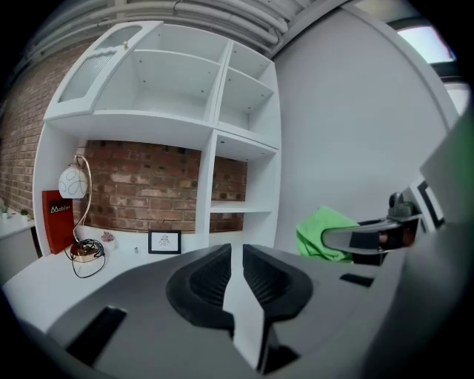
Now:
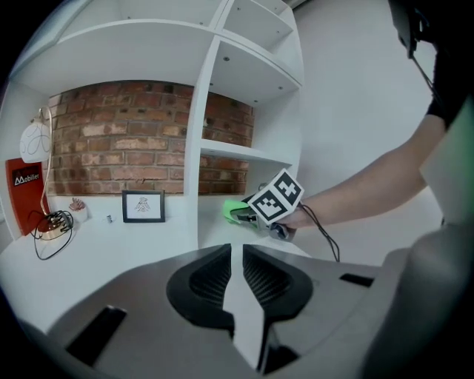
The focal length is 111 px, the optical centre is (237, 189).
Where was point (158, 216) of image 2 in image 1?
[176, 249]
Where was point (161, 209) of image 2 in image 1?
[178, 244]
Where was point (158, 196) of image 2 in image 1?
[176, 234]
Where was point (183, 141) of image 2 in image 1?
[194, 191]
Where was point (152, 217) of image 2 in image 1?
[171, 250]
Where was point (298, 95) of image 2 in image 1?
[275, 158]
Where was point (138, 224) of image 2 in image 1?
[160, 255]
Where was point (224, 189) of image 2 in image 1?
[226, 226]
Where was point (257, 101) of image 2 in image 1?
[248, 159]
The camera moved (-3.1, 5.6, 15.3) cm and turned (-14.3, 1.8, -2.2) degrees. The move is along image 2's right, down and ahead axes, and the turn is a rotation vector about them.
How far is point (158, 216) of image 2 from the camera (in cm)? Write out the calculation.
Match in image 1: (176, 249)
Lens distortion: too large to triangulate
Depth ≈ 33.8 cm
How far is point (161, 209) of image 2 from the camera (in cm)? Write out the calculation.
Match in image 1: (178, 244)
Lens distortion: too large to triangulate
Depth ≈ 34.3 cm
